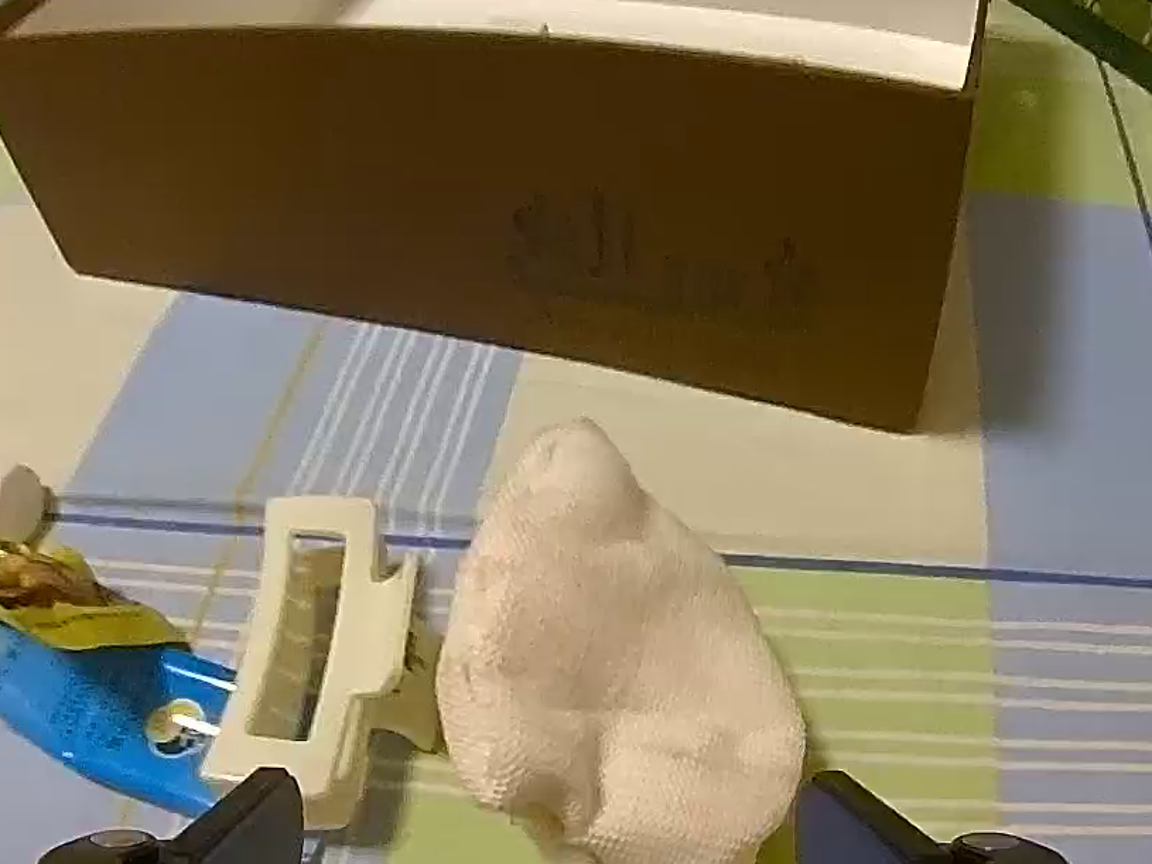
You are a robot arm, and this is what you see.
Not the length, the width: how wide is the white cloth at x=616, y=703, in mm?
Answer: 85 mm
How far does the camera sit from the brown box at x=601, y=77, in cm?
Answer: 24.2 cm
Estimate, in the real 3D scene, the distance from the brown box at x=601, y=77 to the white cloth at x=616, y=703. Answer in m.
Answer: 0.149 m
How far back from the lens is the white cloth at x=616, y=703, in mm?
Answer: 212 mm
